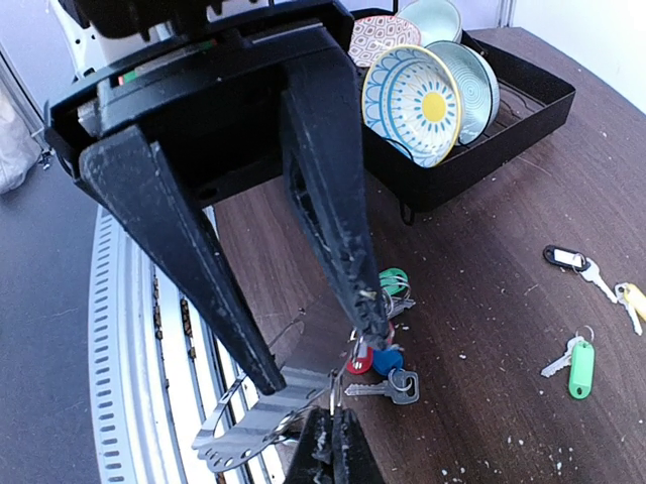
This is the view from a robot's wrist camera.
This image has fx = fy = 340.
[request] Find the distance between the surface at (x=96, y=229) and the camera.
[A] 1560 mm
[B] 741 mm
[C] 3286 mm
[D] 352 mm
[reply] D
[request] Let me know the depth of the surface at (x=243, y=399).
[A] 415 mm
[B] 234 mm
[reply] B
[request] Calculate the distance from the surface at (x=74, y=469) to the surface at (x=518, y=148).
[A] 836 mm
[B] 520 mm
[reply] B
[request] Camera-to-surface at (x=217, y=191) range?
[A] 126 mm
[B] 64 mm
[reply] A
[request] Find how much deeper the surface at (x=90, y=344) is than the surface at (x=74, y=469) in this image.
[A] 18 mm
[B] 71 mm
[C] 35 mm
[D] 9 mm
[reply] B
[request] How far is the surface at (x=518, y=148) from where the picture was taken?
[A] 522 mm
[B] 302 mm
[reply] B
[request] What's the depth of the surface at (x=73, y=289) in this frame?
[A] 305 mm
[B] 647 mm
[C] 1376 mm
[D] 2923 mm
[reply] A
